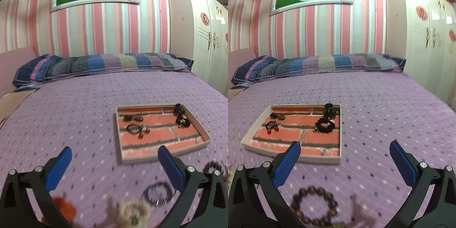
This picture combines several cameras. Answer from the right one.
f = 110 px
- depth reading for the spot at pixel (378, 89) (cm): 65
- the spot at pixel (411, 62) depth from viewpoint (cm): 100
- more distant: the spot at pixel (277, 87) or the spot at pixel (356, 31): spot at pixel (356, 31)
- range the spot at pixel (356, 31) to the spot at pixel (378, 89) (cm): 126
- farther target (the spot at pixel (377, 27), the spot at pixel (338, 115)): spot at pixel (377, 27)
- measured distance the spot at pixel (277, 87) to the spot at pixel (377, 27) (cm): 164
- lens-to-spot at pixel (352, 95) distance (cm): 57
